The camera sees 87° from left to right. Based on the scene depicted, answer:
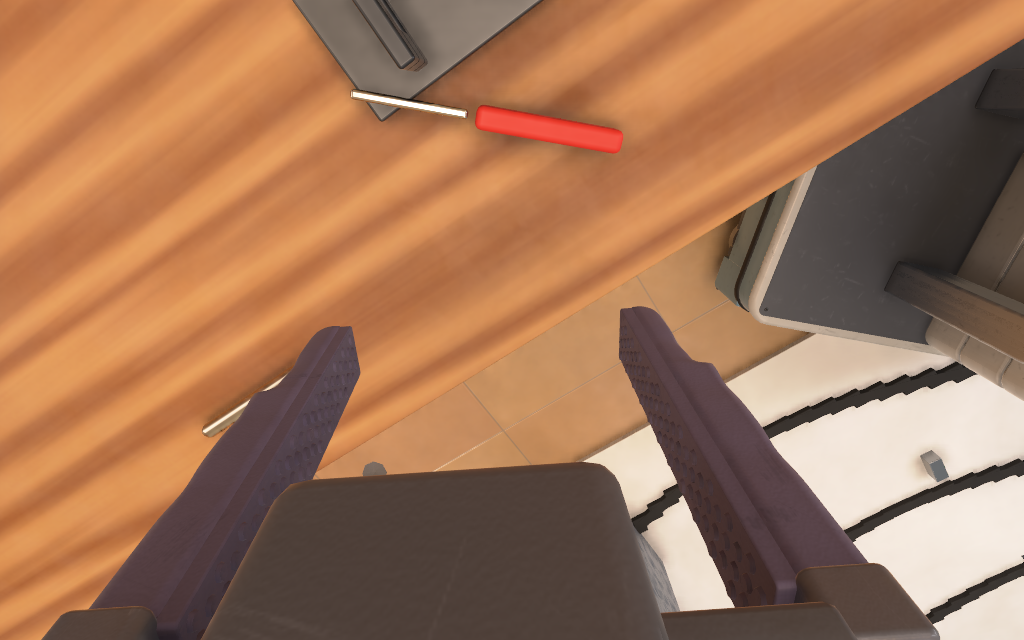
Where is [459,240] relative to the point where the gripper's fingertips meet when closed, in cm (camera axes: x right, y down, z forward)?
(-2.8, -6.1, 20.3)

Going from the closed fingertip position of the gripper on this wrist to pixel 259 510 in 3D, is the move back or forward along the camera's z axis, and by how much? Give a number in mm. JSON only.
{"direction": "back", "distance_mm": 70}

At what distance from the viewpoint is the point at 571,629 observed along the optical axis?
1.36 inches

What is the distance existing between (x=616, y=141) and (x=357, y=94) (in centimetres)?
15.6

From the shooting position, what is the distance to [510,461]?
1.330 metres

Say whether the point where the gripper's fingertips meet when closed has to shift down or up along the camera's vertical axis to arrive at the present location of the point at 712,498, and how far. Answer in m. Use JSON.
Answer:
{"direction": "down", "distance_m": 0.025}

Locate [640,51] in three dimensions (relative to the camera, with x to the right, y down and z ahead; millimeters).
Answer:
(78, -162, 328)

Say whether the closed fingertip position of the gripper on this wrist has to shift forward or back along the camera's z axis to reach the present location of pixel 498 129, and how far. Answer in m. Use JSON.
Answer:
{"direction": "forward", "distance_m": 0.154}

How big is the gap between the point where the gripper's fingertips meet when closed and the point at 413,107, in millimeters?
211

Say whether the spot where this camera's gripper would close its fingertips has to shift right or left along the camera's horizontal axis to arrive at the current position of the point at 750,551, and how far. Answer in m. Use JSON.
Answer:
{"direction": "right", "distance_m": 0.043}

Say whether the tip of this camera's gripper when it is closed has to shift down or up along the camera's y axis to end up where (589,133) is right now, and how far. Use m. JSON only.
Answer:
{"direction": "up", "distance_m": 0.118}

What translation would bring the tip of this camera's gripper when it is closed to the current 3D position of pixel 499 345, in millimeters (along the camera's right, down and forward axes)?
(-2, 12, 235)

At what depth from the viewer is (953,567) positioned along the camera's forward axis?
4.911 feet

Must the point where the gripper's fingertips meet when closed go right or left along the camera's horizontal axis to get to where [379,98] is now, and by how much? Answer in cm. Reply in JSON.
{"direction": "left", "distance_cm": 7.1}

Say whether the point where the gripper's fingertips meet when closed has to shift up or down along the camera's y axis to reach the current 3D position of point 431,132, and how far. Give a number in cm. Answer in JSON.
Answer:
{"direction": "up", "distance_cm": 12.5}

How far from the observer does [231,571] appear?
3.46 inches

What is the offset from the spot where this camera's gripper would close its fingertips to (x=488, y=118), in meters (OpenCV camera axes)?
(-0.006, -0.125, 0.151)

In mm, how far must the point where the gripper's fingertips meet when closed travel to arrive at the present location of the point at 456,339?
235
